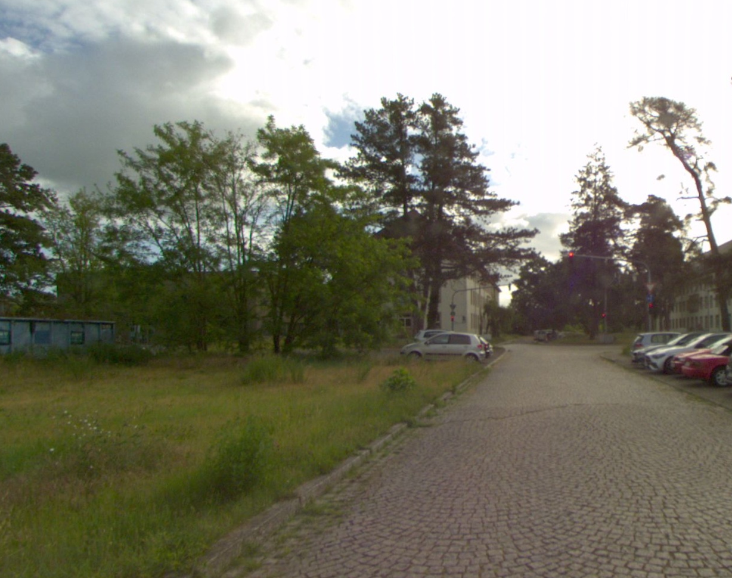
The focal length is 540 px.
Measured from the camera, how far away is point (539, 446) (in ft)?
24.3

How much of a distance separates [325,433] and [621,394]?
29.7ft

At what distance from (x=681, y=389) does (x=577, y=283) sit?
49.7m

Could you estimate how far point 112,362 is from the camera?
22.4 m

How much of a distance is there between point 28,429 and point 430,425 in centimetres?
642

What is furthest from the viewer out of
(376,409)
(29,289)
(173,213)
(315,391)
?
(29,289)

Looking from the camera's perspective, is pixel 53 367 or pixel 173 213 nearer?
pixel 53 367

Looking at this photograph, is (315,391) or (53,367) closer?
(315,391)

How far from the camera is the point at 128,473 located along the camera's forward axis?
5.95 metres

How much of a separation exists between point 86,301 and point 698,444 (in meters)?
59.8

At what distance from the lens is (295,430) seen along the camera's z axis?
9.08 metres

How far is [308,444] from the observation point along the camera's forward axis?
7534 mm

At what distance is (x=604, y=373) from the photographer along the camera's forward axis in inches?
792

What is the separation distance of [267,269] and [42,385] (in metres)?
7.57

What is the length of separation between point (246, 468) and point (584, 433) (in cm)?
541

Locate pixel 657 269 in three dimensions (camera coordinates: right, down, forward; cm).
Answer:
(3017, -238, 5083)

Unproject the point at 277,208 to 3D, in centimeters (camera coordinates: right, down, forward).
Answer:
(-334, -350, 2650)

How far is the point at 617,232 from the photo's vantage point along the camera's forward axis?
189 feet

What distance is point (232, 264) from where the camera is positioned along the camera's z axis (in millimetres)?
25740

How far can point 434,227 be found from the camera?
43.2m

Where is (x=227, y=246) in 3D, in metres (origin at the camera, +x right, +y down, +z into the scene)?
(-5.15, -1.66, 25.48)

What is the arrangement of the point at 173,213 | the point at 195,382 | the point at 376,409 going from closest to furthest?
1. the point at 376,409
2. the point at 195,382
3. the point at 173,213

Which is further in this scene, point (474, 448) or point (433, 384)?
point (433, 384)
